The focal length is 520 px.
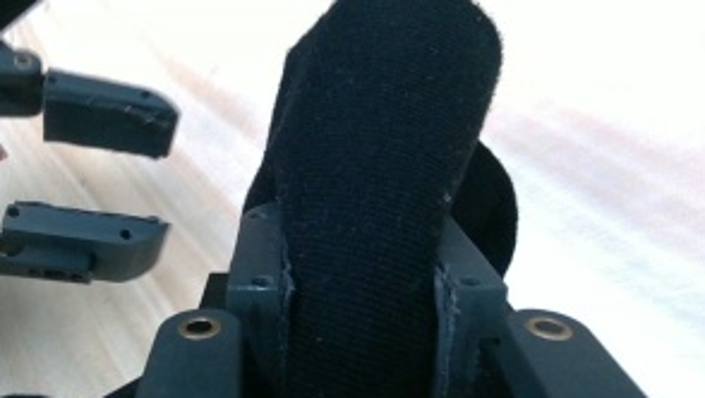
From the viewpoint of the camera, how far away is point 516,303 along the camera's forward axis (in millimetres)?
160

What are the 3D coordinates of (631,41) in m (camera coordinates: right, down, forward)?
(0.099, -0.056, 0.198)

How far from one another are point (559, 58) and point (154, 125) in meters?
0.147

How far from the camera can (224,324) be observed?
0.070 meters

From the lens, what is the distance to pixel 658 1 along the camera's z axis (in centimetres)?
20.4

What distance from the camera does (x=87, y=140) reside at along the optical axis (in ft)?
0.541

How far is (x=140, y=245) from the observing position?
13.2 cm

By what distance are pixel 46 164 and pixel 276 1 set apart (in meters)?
0.140

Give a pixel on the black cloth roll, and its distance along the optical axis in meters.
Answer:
[377,164], 0.081 meters

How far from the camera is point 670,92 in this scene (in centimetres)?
18.4

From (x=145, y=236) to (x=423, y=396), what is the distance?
84 mm

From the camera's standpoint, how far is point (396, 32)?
0.265 feet

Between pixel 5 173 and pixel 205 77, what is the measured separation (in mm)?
114

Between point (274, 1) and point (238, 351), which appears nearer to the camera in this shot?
point (238, 351)

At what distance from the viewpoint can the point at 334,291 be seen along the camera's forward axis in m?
0.078

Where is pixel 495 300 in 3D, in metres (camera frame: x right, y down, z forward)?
(0.021, 0.015, 0.079)

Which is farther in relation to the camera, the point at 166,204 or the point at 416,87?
the point at 166,204

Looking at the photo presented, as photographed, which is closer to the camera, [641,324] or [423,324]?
[423,324]
